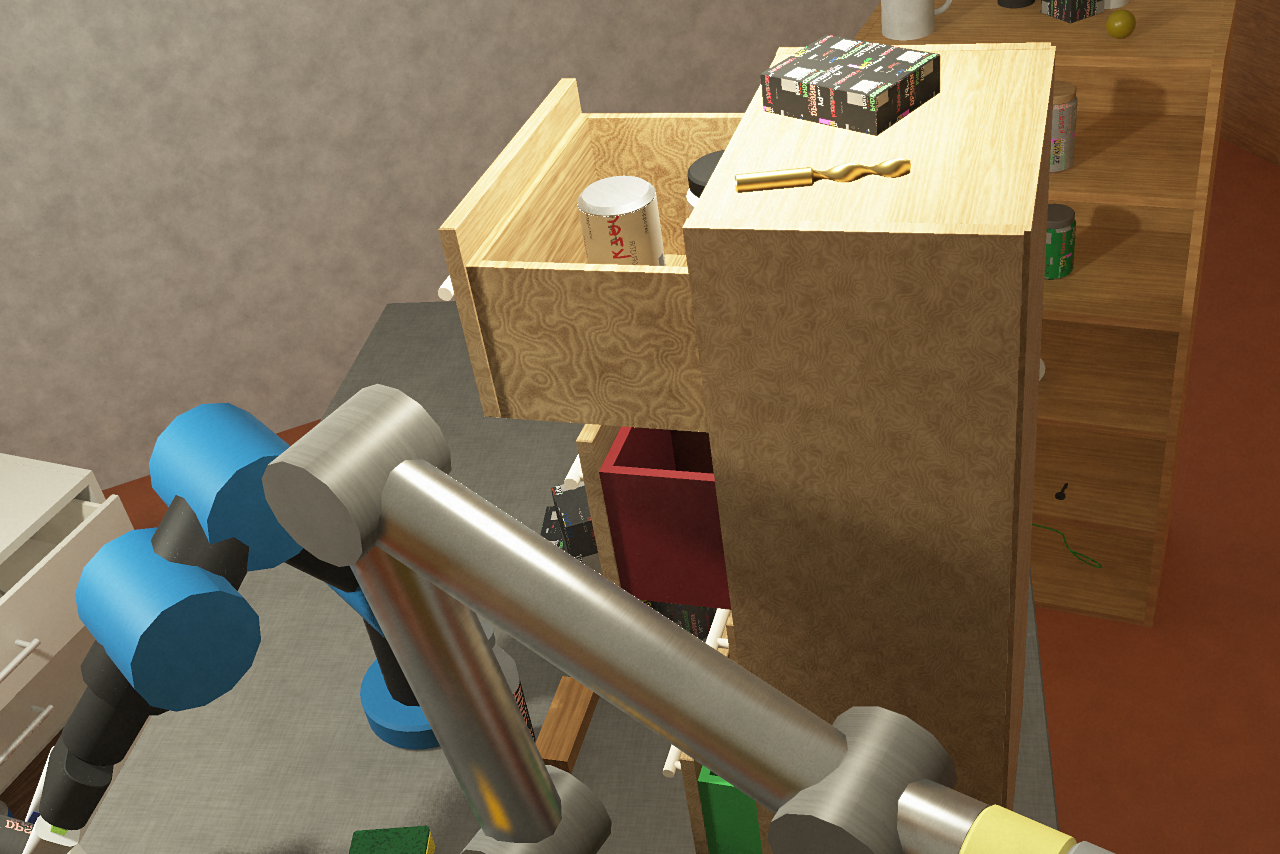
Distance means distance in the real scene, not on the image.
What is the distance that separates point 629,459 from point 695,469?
2.96 inches

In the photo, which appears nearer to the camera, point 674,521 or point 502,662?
point 674,521

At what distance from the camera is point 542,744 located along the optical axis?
4.362ft

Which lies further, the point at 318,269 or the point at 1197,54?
the point at 318,269

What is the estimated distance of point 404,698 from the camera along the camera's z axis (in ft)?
4.496

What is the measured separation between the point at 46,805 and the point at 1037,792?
33.86 inches

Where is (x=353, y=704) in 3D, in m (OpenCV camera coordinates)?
(-0.305, 0.296, 1.437)

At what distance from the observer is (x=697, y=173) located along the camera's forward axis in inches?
38.09

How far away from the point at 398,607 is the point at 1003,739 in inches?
17.28

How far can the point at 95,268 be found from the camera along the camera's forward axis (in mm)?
3153

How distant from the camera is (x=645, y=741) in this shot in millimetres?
1342

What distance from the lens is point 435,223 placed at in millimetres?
3420

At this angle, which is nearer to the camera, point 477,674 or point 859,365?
point 859,365

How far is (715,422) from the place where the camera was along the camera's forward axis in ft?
2.840

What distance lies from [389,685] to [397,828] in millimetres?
163

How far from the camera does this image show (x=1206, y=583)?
2.681m

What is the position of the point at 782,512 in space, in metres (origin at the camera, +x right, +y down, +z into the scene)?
(0.095, 0.057, 0.895)

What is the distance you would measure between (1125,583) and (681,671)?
2108 millimetres

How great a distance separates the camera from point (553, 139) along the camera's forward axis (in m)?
1.000

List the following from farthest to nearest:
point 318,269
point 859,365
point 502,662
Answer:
point 318,269 > point 502,662 > point 859,365

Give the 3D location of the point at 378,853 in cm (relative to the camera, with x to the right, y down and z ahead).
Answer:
(-24.0, 39.2, 123.8)

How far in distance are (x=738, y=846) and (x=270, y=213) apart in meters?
2.457

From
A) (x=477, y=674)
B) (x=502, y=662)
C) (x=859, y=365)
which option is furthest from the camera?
(x=502, y=662)
